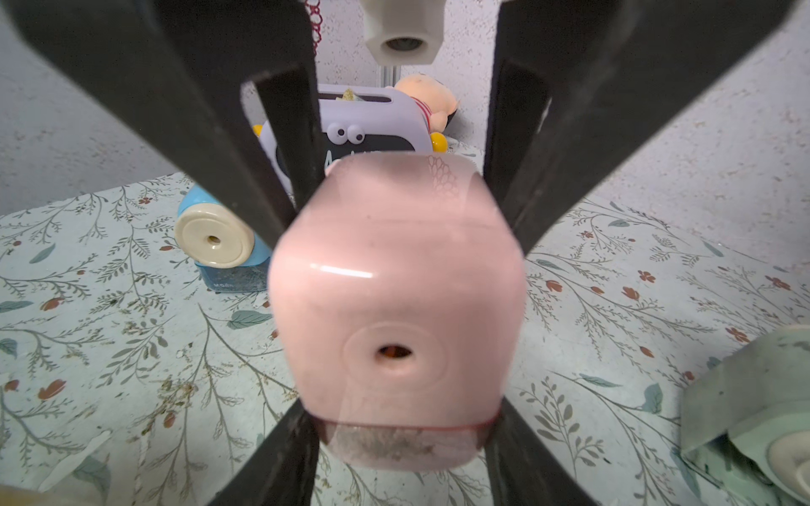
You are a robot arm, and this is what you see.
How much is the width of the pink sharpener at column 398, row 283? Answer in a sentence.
Edge to edge, the pink sharpener at column 398, row 283 spans 4.9 cm.

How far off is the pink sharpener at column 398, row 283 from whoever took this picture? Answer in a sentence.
In this image, the depth of the pink sharpener at column 398, row 283 is roughly 5.1 cm.

